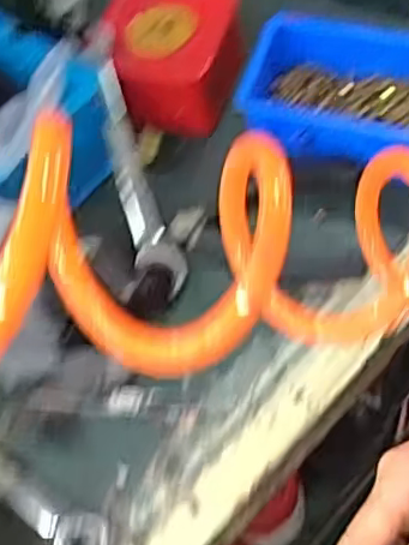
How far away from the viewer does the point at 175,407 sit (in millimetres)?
454

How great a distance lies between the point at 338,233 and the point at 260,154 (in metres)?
0.305

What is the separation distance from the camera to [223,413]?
456 millimetres

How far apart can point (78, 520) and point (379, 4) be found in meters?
0.487

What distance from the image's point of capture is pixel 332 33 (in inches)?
20.62

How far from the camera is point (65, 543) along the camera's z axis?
0.410 meters

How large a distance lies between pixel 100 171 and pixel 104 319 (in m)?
0.346

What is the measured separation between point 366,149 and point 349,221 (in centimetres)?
5.3

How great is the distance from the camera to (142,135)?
1.830ft

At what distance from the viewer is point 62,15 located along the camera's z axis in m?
0.616

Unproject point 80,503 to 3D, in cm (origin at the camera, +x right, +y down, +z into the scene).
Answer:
(-7.3, 13.9, 43.7)

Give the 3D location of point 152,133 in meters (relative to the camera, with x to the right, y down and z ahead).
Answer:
(-0.039, -0.108, 0.559)

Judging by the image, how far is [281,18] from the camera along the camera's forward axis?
0.529m

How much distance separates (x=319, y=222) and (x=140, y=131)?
0.159 m

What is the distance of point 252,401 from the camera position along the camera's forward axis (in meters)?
0.459

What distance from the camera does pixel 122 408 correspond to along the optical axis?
1.503ft

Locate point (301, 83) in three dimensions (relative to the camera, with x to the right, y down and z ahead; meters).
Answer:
(0.077, -0.149, 0.554)
